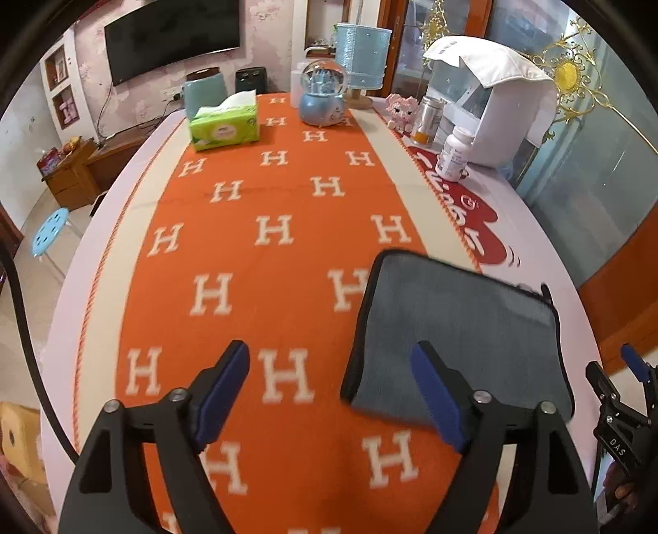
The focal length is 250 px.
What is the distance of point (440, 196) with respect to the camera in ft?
1.230

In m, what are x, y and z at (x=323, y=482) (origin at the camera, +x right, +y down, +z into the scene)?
(-0.003, 0.171, 0.161)

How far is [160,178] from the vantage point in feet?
1.176

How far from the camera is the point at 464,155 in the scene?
356mm

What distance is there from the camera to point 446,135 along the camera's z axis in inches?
18.50

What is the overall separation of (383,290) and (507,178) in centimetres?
51.1

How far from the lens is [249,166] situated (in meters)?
0.377

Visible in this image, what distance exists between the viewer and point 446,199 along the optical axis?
0.375 meters

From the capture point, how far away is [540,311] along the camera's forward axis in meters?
0.260

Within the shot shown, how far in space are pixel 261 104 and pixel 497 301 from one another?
2.296 feet

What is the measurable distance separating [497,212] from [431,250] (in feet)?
0.691

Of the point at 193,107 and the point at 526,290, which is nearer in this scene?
the point at 526,290

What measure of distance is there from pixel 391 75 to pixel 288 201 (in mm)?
1288

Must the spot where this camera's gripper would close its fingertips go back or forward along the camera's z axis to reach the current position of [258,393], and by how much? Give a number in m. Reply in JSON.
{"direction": "forward", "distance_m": 0.070}

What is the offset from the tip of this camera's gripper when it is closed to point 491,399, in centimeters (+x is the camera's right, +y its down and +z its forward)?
(5.8, 0.8, -6.2)

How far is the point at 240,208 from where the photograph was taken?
32.1 cm

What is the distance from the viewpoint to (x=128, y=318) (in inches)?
8.68

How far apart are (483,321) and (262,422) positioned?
253 millimetres

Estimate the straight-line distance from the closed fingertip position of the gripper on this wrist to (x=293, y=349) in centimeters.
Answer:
10.5

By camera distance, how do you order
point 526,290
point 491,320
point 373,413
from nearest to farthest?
point 373,413 → point 491,320 → point 526,290

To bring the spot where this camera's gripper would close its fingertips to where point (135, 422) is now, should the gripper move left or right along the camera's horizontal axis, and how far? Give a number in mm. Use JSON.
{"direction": "left", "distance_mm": 66}

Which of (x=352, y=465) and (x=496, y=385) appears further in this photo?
(x=496, y=385)

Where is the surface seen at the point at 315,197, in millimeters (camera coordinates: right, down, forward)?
(-17, -113, 341)

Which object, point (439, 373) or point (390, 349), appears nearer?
point (439, 373)

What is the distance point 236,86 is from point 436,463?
1.991m

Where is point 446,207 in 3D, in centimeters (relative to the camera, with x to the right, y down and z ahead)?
(18.8, -11.3, 35.9)

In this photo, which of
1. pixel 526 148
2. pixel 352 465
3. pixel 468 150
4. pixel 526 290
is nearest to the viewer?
pixel 352 465
